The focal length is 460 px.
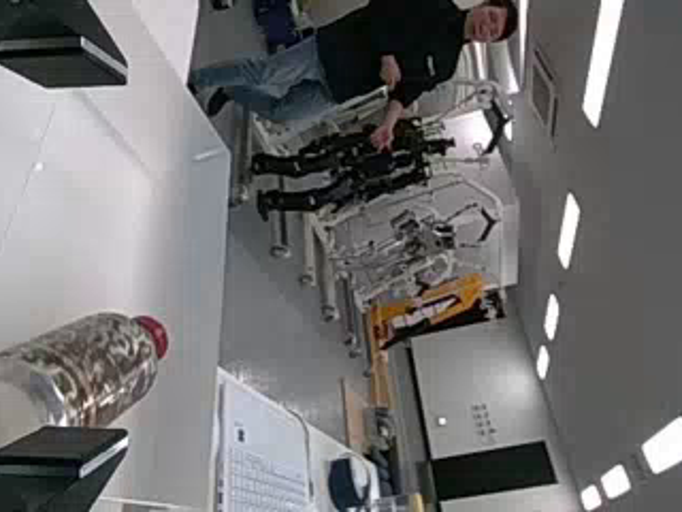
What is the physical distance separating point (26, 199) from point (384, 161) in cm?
266.2

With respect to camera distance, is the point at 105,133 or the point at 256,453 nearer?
the point at 105,133

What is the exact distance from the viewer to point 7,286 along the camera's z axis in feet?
0.96

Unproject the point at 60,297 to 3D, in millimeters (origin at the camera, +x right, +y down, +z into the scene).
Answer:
(-199, 30, 332)

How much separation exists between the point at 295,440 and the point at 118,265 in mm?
709

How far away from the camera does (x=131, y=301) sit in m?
0.41

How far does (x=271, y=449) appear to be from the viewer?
86.9 centimetres

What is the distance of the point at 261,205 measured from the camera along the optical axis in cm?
311.2

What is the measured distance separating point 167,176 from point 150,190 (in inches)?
0.96

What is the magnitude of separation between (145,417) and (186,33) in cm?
56.6

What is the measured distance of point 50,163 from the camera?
0.35 metres

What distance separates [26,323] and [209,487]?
160 millimetres

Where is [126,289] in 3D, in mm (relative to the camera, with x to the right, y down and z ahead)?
(-185, 29, 404)

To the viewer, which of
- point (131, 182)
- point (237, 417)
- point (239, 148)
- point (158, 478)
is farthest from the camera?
point (239, 148)

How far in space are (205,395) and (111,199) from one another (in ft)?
0.65

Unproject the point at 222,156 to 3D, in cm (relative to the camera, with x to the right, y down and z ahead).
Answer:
(-12.0, -10.1, 47.4)

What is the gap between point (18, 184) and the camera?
1.049 feet

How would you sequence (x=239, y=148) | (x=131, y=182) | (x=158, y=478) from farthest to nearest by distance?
(x=239, y=148)
(x=131, y=182)
(x=158, y=478)

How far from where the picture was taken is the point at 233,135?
9.906ft

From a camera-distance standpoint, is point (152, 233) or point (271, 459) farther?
point (271, 459)

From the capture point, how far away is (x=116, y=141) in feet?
1.42

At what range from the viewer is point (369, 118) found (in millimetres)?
3508

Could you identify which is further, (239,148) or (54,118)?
(239,148)
